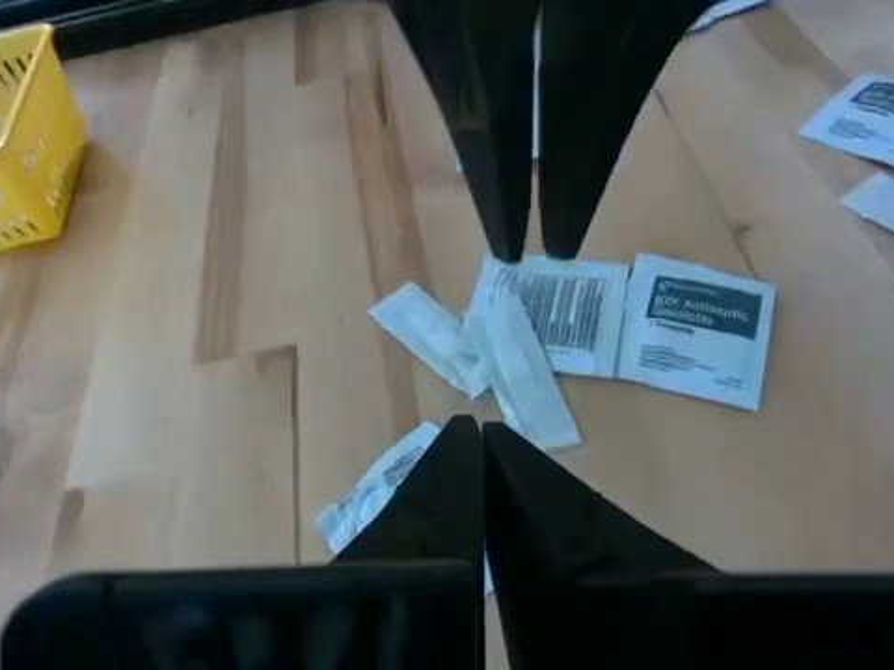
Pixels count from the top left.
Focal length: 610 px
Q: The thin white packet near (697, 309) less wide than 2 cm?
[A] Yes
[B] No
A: B
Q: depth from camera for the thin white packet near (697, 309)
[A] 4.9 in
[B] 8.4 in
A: B
